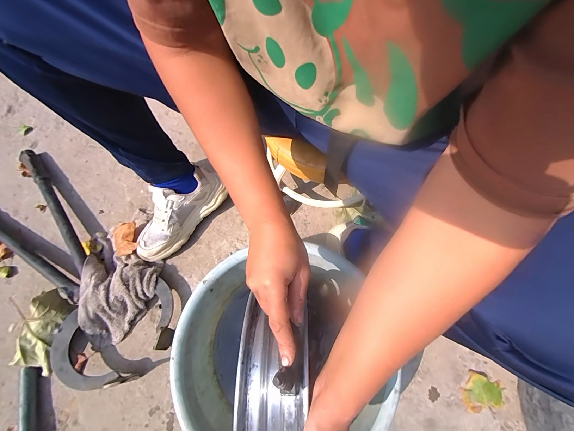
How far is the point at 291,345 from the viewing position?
272 mm

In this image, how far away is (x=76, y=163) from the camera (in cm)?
72.0

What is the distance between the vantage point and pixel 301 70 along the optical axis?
0.221 metres

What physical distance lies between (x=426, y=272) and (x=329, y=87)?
18.3 cm

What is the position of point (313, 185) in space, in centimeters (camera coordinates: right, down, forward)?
(7.1, -8.0, 69.0)

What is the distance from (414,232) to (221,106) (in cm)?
22.6

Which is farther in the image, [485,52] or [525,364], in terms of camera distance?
[525,364]

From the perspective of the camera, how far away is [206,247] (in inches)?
24.92

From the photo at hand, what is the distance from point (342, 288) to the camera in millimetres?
524

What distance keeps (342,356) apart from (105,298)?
506mm

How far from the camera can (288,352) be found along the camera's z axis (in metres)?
0.271

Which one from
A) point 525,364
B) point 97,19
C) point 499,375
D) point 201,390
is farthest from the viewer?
point 499,375

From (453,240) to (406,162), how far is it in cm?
13.5

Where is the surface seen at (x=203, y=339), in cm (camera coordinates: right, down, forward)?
(-15.8, 23.3, 48.6)

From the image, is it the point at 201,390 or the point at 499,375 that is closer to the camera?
the point at 201,390

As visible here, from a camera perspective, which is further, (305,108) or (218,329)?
(218,329)

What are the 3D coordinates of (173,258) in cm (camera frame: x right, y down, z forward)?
(-27.3, 10.2, 61.8)

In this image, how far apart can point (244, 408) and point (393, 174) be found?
12.76 inches

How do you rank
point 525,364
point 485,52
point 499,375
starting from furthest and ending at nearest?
point 499,375 > point 525,364 > point 485,52

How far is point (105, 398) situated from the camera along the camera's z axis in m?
0.506

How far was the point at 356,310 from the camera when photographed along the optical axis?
0.269 m

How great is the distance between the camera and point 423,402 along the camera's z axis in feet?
1.639

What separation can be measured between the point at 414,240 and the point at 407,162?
0.391 ft
